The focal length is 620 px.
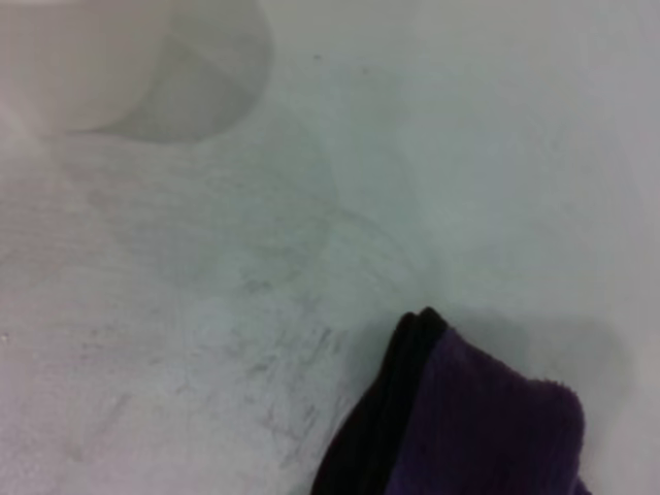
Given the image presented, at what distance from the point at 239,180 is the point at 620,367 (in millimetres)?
160

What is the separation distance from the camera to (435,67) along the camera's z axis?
9.50 inches

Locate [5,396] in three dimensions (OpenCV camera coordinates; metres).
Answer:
(-0.093, 0.041, 0.177)

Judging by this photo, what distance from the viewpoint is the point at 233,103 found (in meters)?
0.213

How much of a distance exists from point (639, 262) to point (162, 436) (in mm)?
194

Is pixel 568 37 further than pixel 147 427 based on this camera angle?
Yes

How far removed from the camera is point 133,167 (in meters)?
0.198

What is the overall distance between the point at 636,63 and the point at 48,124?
23.7cm

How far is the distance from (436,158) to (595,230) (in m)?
0.073

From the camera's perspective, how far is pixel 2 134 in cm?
18.9

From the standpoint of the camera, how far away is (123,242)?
193 millimetres

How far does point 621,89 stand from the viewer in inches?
10.55

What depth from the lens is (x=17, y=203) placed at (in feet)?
0.612

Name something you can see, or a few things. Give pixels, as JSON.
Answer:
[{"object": "rag", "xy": [485, 423]}, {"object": "cup", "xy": [72, 52]}]

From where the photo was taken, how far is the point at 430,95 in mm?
239

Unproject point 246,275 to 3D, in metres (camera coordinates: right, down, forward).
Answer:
(-0.029, 0.009, 0.204)
